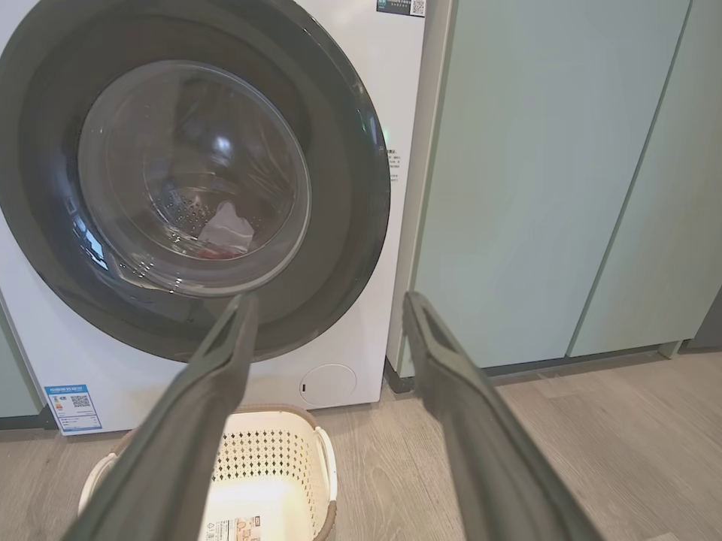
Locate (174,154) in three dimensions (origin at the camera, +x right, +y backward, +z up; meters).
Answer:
(-0.252, -0.480, 0.158)

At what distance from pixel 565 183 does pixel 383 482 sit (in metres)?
0.605

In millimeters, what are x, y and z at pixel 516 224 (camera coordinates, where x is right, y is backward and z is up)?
(272, -659, 82)

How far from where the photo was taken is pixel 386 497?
62.0cm

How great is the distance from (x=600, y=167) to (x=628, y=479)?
22.43 inches

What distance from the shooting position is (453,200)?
602mm

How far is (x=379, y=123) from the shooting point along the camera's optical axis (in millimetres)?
493

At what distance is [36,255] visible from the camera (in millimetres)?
454

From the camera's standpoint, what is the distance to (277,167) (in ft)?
1.678

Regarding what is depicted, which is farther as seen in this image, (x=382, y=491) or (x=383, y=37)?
(x=382, y=491)

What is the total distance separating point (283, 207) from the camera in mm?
537

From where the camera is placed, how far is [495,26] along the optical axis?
500mm

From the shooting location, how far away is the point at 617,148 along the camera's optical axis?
64.8cm

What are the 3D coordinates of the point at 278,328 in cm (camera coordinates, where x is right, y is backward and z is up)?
(-12.7, -56.6, -8.9)

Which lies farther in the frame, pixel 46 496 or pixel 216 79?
pixel 46 496

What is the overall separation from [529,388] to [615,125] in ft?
1.942

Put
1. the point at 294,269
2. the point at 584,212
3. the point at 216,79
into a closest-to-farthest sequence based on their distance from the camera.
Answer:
the point at 216,79 → the point at 294,269 → the point at 584,212

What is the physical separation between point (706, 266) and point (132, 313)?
1195mm

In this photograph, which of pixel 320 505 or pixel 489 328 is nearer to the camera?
pixel 320 505

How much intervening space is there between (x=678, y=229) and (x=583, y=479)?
546 millimetres

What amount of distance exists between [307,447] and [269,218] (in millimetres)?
358

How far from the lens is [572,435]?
0.773 meters

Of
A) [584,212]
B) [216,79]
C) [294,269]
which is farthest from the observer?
[584,212]
